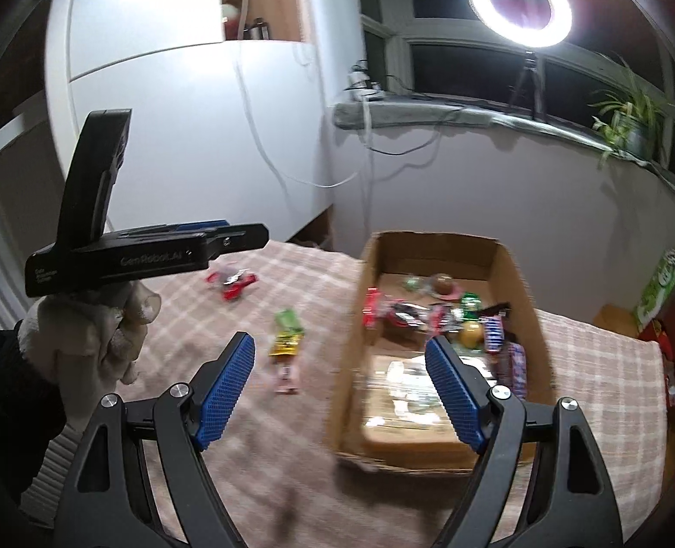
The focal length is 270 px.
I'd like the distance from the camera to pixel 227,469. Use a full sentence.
From the viewpoint of this photo, pixel 227,469 is 0.174 meters away.

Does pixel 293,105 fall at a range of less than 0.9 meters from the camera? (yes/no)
yes

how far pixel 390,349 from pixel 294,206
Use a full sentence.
Going straight from pixel 390,349 to pixel 294,206 covers 0.535 meters.

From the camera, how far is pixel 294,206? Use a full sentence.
The image puts pixel 294,206 at a depth of 0.698 meters.

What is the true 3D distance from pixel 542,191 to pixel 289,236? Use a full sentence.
Taking depth into account, pixel 542,191 and pixel 289,236 are 0.684 meters apart.

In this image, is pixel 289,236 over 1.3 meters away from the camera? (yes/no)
no

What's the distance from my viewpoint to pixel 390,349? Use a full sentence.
As far as I can tell, pixel 390,349 is 0.263 meters from the camera.

